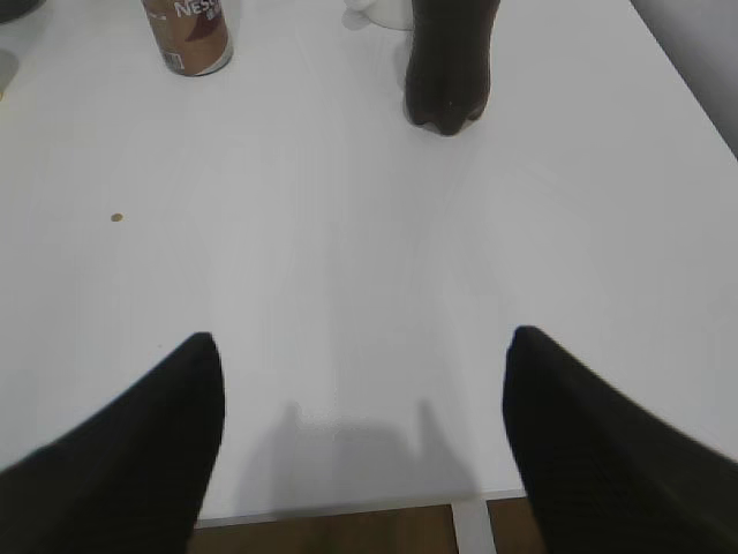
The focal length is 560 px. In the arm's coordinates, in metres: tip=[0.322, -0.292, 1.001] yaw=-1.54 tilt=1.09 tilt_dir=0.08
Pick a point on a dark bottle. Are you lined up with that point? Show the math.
Dark bottle: at (450, 64)
Where the gripper would land, going straight down: (395, 546)
Offset right in the picture ≈ 0.049 m
Offset up in the picture ≈ 0.254 m
Picture right, in the arm's axes = (cos(yaw), sin(yaw)) = (cos(-1.54), sin(-1.54)) = (0.031, -1.000)
Picture up, in the arm's axes = (-sin(yaw), cos(yaw)) = (1.000, 0.031)
Move = offset right · picture right + offset up · picture up = 0.049 · (0.031, -1.000) + 0.254 · (1.000, 0.031) = (0.256, -0.041) m
New position = tip + move = (0.322, -0.292) + (0.256, -0.041) = (0.578, -0.333) m
Length of the move = √(0.256² + (-0.041)²) = 0.259 m
Lined up (within 0.02 m)? 0.259 ≥ 0.02, so no
